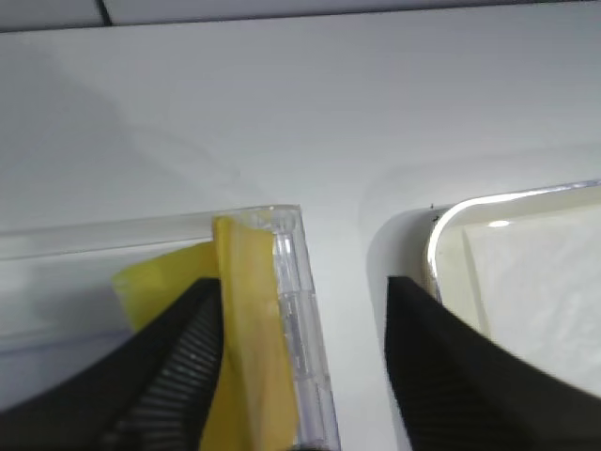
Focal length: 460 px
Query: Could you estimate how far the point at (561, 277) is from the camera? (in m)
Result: 0.240 meters.
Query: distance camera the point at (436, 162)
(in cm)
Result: 23.9 centimeters.
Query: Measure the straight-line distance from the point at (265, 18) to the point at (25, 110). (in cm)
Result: 12.2 centimeters.
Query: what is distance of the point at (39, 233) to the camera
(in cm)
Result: 20.1 centimeters.
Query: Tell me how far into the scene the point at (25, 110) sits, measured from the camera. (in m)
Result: 0.208 meters.
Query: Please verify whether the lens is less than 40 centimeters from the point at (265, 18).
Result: Yes.
